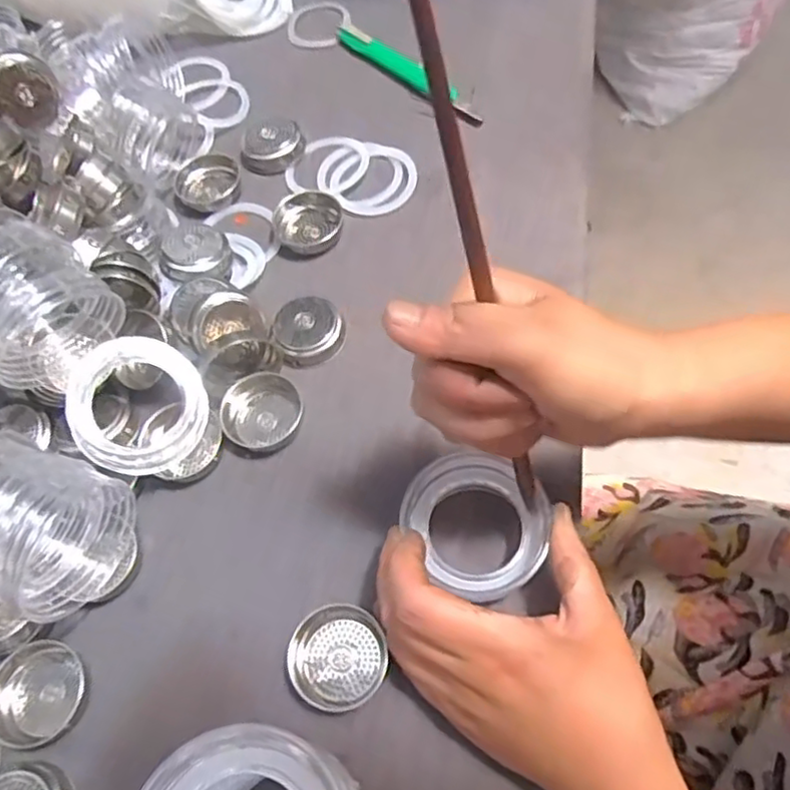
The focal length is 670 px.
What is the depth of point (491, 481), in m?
0.315
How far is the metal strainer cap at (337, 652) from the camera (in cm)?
31.0
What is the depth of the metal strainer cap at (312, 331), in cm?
39.4
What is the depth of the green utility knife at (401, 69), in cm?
49.1
